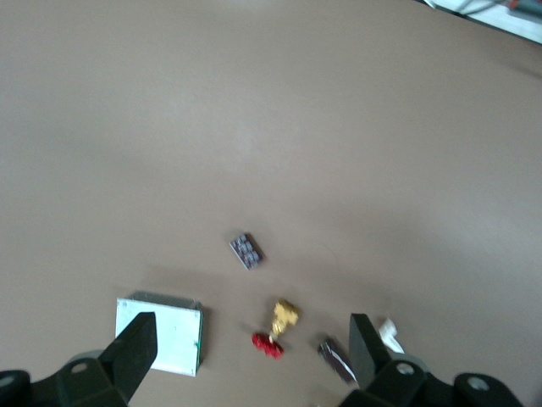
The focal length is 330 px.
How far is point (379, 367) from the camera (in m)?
0.112
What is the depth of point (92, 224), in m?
0.518
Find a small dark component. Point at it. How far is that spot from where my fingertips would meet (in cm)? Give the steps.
Where the fingertips would meet: at (253, 331), depth ≈ 16.4 cm
Small dark component: at (246, 248), depth ≈ 46.6 cm
Ahead = object depth - fingertip depth = 46.6 - 16.4 = 30.2 cm
Right of the fingertips ≈ -2.9 cm
Down from the fingertips ≈ -0.4 cm
Straight-line distance = √(ahead² + right² + down²) = √(30.2² + (-2.9)² + (-0.4)²) = 30.3 cm
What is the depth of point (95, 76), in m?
0.495
